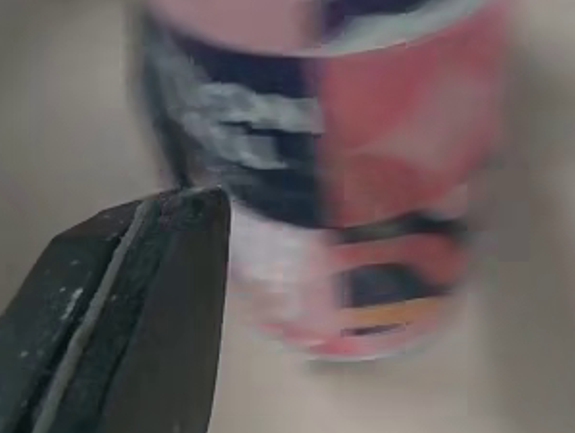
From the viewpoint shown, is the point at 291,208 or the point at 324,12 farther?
the point at 291,208

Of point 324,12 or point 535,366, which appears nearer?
point 324,12

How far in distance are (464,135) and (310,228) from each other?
0.105ft

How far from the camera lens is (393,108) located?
0.378 ft

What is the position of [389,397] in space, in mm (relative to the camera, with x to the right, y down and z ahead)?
(22, 39, 166)

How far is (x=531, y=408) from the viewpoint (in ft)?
0.521

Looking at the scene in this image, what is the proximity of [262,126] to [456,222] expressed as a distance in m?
0.048

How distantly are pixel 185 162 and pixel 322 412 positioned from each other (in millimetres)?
63

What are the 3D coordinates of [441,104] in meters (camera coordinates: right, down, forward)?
(0.025, -0.018, 0.118)

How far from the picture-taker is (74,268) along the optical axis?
7.4 centimetres

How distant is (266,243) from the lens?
143 millimetres

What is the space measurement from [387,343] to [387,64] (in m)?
0.077

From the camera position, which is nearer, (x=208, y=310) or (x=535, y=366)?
(x=208, y=310)

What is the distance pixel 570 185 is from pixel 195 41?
120 millimetres

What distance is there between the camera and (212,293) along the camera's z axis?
0.093 m

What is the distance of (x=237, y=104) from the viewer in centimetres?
11.9

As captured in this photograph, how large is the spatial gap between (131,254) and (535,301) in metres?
0.124

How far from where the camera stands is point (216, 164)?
134 mm

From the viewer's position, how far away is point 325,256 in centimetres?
14.1

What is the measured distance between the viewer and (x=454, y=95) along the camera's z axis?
11.8 cm

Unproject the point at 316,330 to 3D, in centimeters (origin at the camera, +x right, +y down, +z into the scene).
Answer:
(0.6, 2.4, 16.1)
